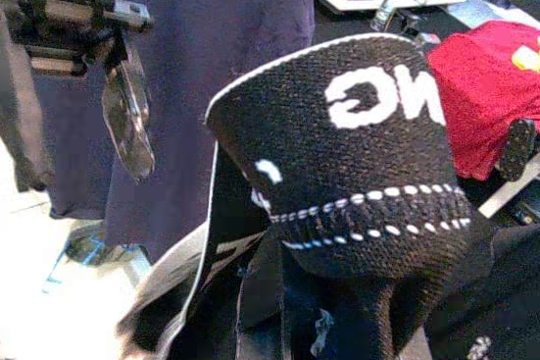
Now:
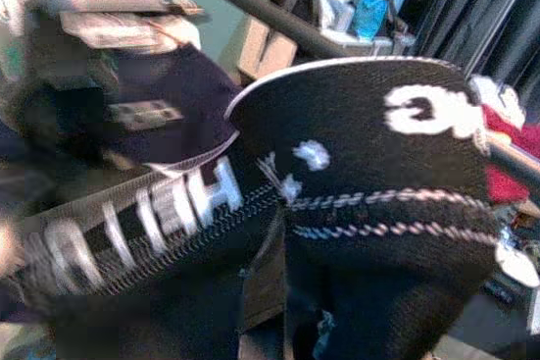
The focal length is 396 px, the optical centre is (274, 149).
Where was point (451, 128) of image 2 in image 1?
moved
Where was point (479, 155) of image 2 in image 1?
on the gripper
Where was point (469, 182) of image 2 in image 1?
on the gripper
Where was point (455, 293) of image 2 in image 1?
on the gripper
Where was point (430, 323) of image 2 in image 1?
on the gripper
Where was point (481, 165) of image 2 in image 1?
on the gripper
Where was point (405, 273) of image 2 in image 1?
on the gripper
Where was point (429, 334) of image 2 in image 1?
on the gripper
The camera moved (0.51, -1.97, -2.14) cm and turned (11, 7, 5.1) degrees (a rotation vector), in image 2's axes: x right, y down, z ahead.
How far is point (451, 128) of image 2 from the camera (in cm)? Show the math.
In image 1: it moved, so can't triangulate
Depth ≈ 6.7 cm
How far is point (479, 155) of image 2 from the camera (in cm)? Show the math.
In image 1: it moves with the camera, so can't triangulate
Depth ≈ 6.8 cm
